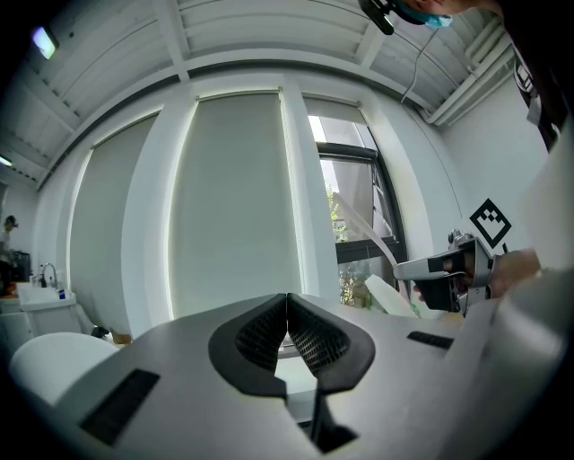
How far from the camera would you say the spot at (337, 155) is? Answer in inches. The range from the camera to the spot at (337, 155) is 46.1 in.
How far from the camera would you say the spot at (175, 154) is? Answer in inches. The range from the camera to the spot at (175, 154) is 31.8 in.
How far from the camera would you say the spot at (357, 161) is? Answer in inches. The range from the camera to the spot at (357, 161) is 48.0 in.
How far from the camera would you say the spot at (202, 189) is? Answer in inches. The range from the camera to the spot at (202, 189) is 31.9 in.
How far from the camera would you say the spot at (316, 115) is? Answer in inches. The range from the camera to the spot at (316, 115) is 43.5 in.
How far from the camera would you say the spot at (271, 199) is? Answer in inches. The range from the camera to the spot at (271, 199) is 33.2 in.
